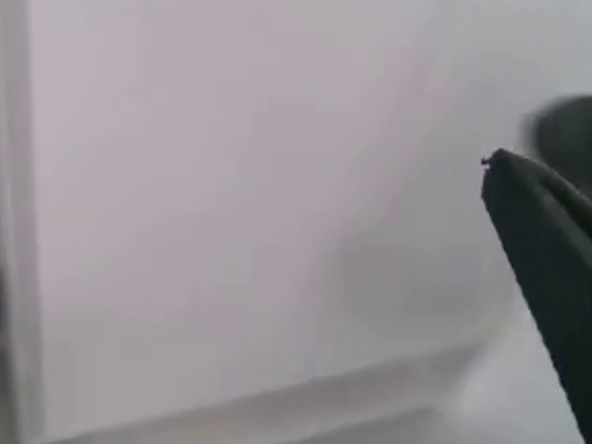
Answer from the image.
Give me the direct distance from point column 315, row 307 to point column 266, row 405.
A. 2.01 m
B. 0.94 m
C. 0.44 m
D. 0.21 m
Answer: D.
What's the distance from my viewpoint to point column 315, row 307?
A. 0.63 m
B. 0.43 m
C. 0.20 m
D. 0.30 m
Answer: A.
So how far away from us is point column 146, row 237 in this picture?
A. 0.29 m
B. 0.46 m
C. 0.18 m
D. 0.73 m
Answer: B.
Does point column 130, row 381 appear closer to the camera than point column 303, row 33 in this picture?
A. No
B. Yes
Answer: A.
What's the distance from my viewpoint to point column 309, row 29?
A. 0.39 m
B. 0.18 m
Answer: A.
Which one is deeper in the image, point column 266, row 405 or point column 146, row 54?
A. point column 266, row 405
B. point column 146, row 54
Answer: A.
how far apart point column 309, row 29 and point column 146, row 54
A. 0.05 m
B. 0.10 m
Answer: B.
